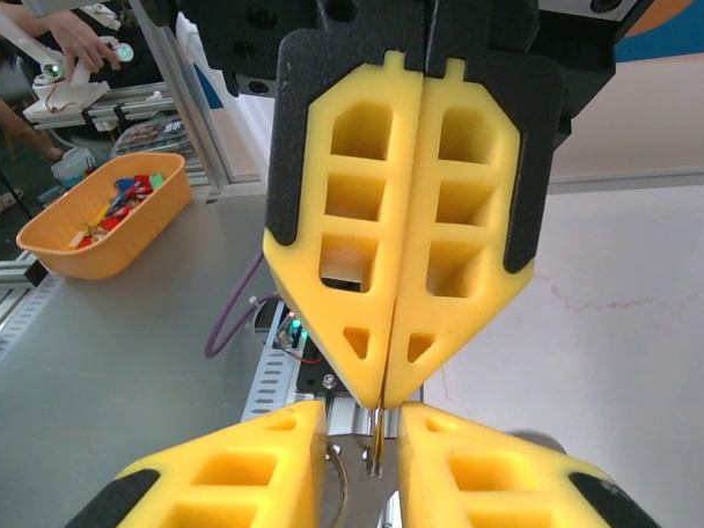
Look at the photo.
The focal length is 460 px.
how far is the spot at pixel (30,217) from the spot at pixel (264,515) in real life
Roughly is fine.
My estimate is 111 inches.
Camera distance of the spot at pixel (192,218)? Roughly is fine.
Its depth is about 28 inches.
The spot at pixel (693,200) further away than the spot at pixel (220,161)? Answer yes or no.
No
